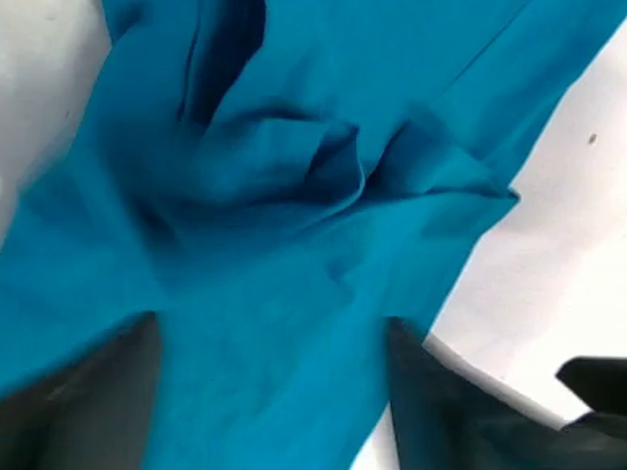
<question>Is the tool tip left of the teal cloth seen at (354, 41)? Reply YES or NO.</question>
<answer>YES</answer>
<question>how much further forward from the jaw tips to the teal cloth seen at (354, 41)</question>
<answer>0.093 m</answer>
